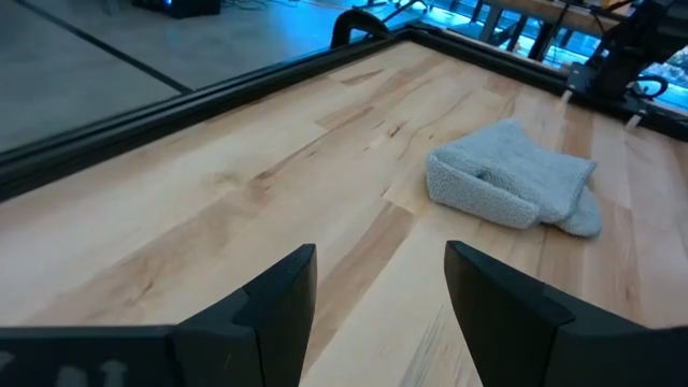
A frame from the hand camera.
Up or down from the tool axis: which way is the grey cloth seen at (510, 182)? Down
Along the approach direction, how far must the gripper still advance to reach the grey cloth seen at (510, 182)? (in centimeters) About 18.9cm
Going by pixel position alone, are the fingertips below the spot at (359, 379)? No
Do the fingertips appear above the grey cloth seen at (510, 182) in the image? No
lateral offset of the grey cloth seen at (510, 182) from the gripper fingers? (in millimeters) Right: 129mm
